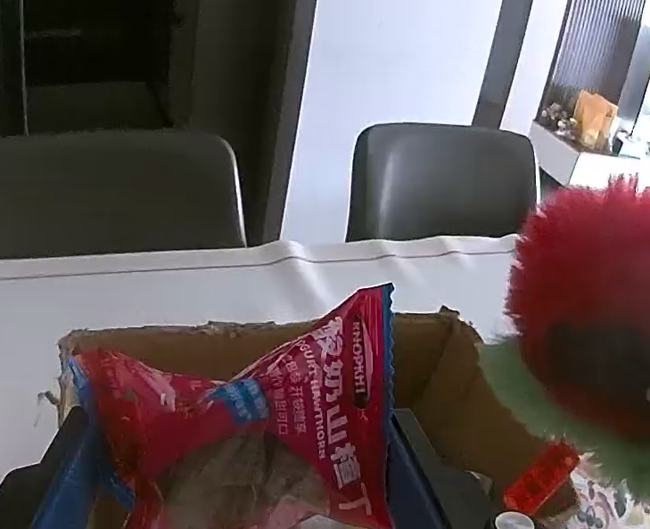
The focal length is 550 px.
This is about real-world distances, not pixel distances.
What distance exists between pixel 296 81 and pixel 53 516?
4.698ft

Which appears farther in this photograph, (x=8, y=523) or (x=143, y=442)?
(x=143, y=442)

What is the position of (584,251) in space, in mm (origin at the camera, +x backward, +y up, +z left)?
(-128, 4, -66)

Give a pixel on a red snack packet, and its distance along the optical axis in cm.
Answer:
(246, 432), 10.4 cm

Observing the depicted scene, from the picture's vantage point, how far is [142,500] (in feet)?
0.34

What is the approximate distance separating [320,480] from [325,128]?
58.02 inches

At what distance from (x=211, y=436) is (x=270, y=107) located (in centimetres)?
148.2

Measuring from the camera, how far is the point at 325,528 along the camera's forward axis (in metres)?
0.28

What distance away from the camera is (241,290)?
1.849 feet

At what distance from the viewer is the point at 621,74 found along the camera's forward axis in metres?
2.82

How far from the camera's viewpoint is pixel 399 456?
97 mm

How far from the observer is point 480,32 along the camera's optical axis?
1.51 m

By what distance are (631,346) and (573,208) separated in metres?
0.04

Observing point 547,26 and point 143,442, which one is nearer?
point 143,442

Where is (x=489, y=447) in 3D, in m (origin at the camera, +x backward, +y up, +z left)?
(-0.306, -0.107, -0.101)

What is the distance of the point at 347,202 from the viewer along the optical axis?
5.559 feet

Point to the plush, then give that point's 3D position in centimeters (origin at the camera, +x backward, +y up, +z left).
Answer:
[620, 316], at (-12.1, -1.2, -7.3)

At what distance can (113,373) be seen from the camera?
0.10m

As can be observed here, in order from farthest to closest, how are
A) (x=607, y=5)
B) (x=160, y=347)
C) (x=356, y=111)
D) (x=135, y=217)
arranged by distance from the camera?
(x=607, y=5) → (x=356, y=111) → (x=135, y=217) → (x=160, y=347)
